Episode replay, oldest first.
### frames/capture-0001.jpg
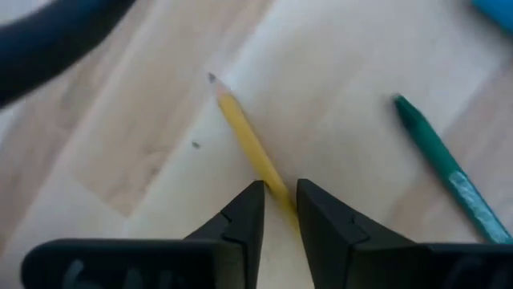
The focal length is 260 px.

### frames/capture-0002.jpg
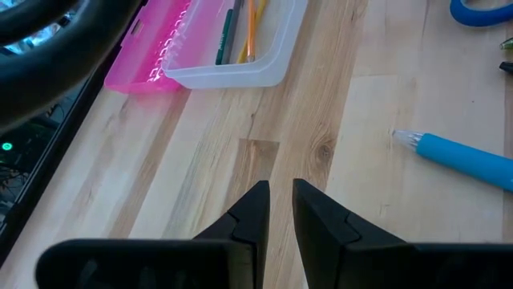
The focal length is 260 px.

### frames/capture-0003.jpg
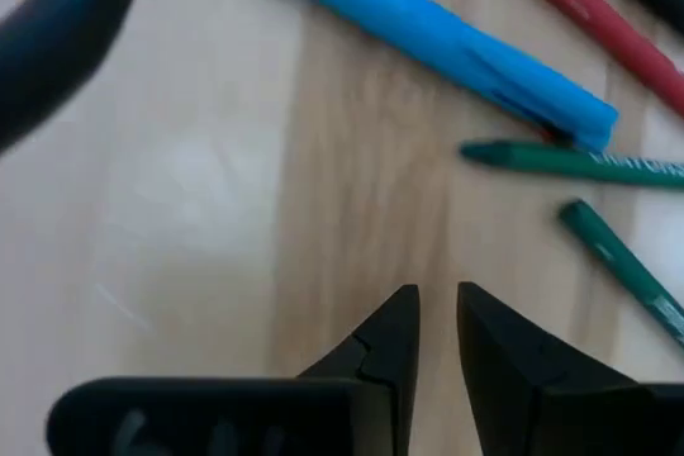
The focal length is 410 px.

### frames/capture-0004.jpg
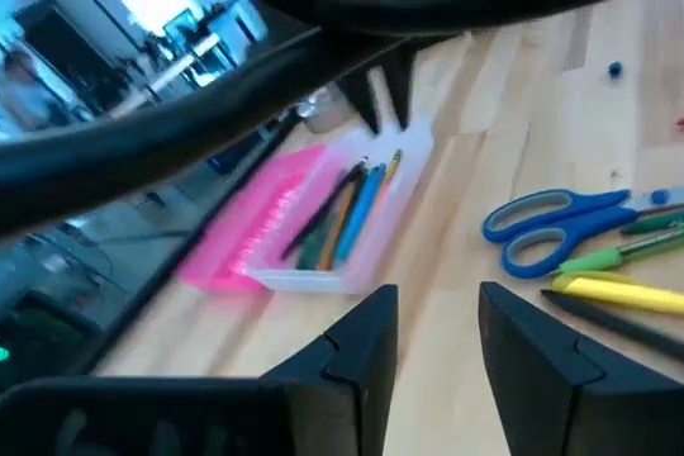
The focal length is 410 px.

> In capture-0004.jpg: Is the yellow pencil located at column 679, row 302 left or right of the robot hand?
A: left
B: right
B: right
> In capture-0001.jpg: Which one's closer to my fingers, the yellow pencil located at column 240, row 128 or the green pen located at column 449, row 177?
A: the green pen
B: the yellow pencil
B: the yellow pencil
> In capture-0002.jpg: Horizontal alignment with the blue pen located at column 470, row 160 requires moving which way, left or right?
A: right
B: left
A: right
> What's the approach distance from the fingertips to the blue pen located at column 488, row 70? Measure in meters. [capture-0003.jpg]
0.017 m
